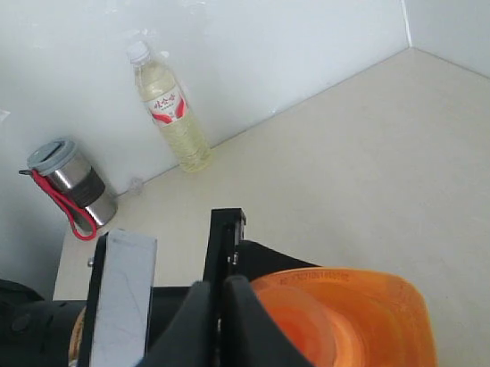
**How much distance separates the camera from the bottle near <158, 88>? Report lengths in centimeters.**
67 cm.

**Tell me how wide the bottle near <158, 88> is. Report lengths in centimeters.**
6 cm.

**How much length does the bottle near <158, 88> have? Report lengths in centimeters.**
23 cm.

